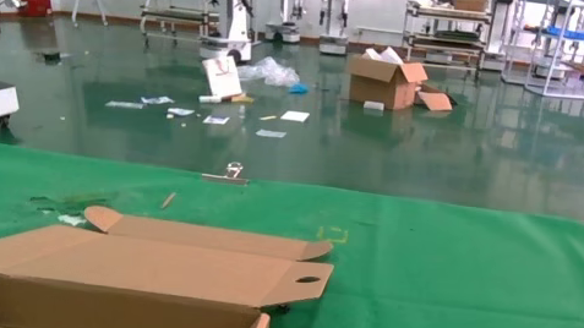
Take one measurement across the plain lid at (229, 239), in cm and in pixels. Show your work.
Real size ≈ 28.8 cm
Opposite edges: (86, 217), (324, 254)
Size in the image = √((324 − 86)² + (254 − 217)²) = 241 px
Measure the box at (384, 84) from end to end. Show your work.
Real size ≈ 58.4 cm
Opposite edges: (350, 80), (416, 88)
Size in the image = √((416 − 350)² + (88 − 80)²) = 66 px
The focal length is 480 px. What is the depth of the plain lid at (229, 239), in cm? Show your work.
Distance from the camera = focal length × real size ÷ size in the image = 480 × 28.8 ÷ 241 = 57.4 cm
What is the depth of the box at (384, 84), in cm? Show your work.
Distance from the camera = focal length × real size ÷ size in the image = 480 × 58.4 ÷ 66 = 424.7 cm
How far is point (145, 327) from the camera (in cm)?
39.9
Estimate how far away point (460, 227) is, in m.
0.683
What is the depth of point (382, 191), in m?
2.717
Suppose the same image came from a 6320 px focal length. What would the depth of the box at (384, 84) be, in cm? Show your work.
Distance from the camera = focal length × real size ÷ size in the image = 6320 × 58.4 ÷ 66 = 5592.2 cm
